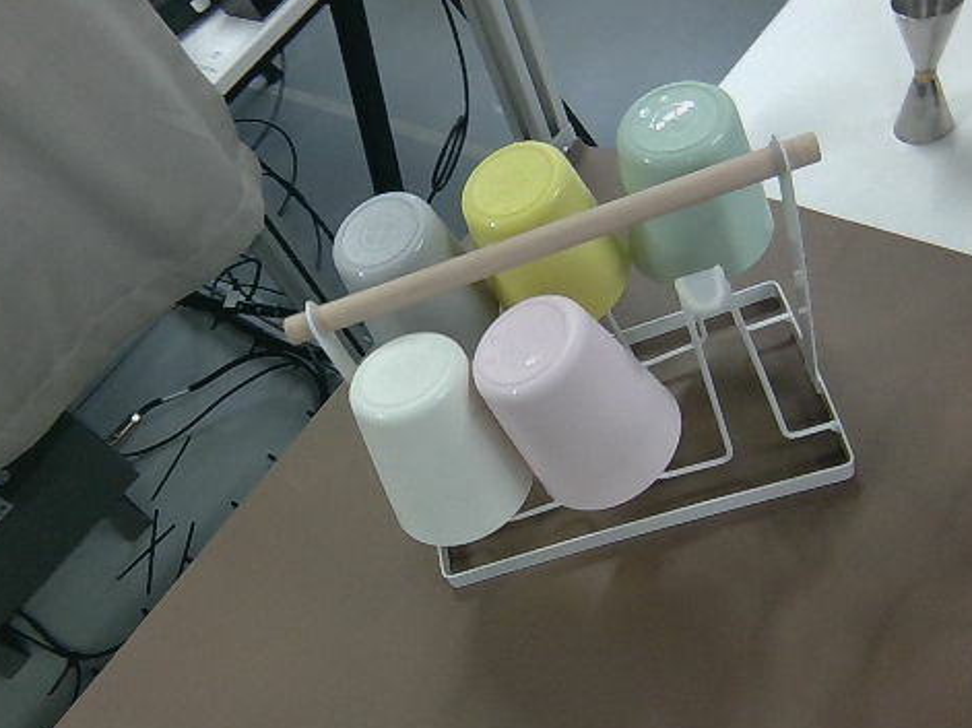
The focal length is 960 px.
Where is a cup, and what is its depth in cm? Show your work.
Location: (591, 421)
Edge pixels: (493, 326), (650, 484)
Span in pixels = √((650 - 493)² + (484 - 326)²) = 223 px
Actual span ≈ 10.2 cm
Distance = focal length · actual span / span in pixels = 960 · 10.2 / 223 = 43.9 cm
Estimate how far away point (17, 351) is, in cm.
82.4
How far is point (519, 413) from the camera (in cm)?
41.4
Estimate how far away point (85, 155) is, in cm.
76.4
